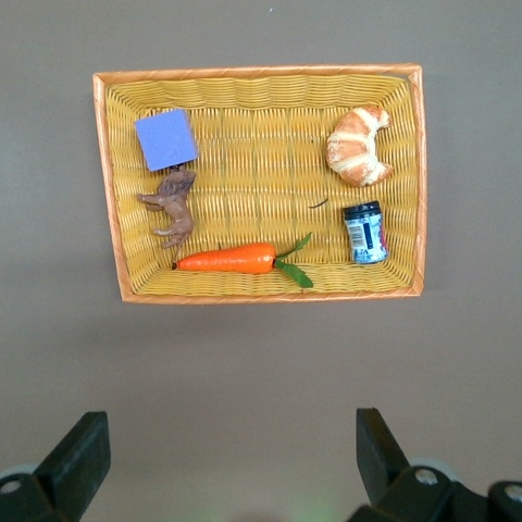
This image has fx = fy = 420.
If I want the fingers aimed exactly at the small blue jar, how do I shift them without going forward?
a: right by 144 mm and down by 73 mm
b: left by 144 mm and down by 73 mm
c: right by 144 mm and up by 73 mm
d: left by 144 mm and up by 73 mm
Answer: c
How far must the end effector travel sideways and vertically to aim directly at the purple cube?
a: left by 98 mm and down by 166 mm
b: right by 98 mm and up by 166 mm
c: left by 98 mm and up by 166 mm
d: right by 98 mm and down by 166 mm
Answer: c
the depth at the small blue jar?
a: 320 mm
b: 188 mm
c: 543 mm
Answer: c
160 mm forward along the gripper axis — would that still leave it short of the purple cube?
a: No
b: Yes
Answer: b
